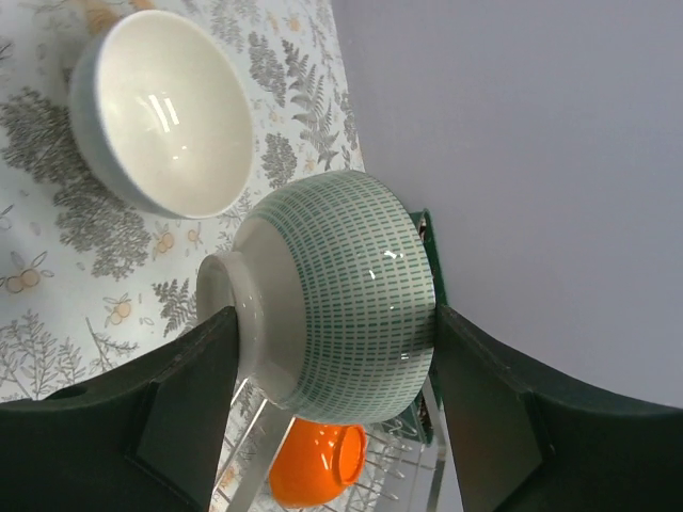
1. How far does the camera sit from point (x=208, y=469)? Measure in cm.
Its depth is about 10.5cm.
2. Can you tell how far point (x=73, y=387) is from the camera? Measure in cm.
Depth: 7.7cm.
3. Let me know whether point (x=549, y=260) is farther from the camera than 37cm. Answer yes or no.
Yes.
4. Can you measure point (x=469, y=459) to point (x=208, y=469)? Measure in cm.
Approximately 6.5cm.
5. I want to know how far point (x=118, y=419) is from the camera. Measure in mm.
I'd estimate 63mm.
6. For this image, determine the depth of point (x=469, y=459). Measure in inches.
Approximately 4.0in.
